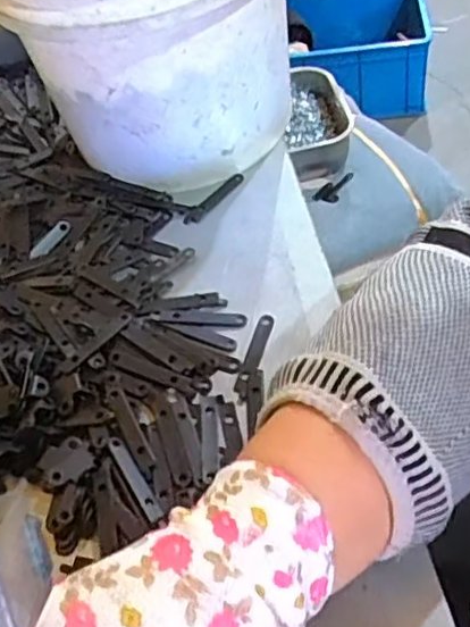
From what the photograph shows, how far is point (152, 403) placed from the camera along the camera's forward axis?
1.222 ft

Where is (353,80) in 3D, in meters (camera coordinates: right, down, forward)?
(0.285, -0.560, 1.669)

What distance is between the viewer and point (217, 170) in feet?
1.545

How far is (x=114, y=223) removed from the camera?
46.2 cm

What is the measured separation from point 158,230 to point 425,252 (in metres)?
0.199

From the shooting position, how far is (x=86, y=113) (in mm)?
436

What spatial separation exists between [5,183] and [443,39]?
1.695m

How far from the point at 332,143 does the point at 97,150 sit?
0.401 m

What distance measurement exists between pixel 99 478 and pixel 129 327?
0.091 meters

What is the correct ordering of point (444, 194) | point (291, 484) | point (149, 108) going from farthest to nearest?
point (444, 194), point (149, 108), point (291, 484)

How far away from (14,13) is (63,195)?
12.9cm

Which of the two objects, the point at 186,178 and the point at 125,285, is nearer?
the point at 125,285

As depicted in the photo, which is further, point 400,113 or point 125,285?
point 400,113

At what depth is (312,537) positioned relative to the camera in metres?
0.235

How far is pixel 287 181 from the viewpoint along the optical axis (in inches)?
18.62

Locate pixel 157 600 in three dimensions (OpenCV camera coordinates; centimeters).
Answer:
(-2.2, 8.2, 20.9)

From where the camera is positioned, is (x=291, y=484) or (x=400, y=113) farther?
(x=400, y=113)

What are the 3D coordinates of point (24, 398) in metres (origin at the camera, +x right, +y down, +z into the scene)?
(-0.109, 0.044, 0.371)

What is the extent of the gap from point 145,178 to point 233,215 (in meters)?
0.068

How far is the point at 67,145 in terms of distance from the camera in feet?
1.655

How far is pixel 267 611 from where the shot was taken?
222 mm

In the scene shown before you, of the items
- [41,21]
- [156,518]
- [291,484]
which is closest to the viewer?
[291,484]

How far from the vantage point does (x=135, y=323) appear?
15.88 inches
